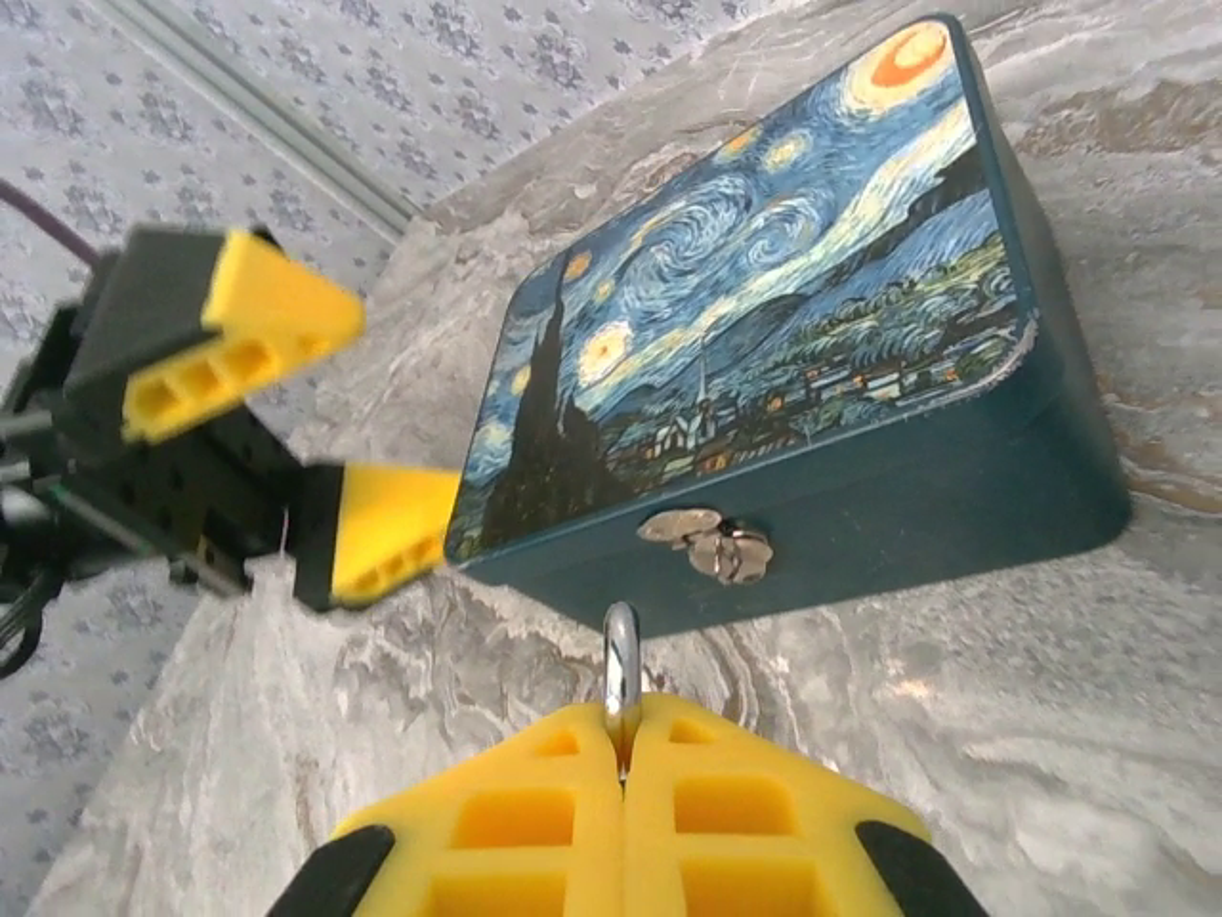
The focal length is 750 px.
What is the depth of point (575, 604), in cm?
23.6
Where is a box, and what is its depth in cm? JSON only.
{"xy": [799, 386], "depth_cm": 16.1}
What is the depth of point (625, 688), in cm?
8.6
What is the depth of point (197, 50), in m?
0.69
